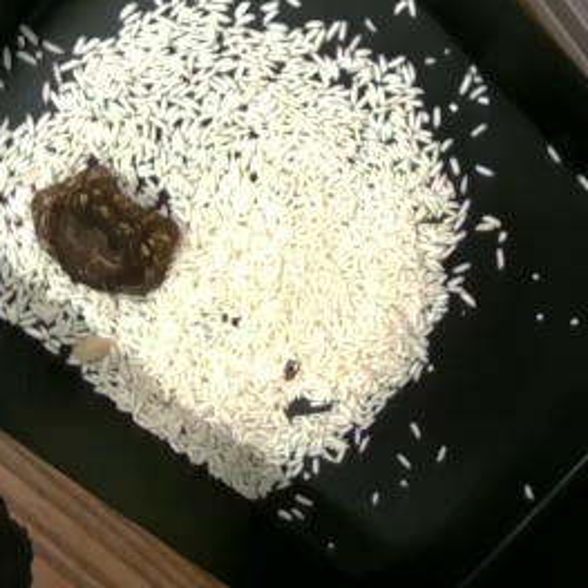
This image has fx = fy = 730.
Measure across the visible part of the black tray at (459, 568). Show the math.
Real size ≈ 18.9 cm
Edges: (95, 493), (518, 4)
Size in the image = √((518 - 95)² + (493 - 4)²) = 647 px
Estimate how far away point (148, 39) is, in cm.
22.2
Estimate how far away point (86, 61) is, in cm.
22.1
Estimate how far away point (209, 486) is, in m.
0.26
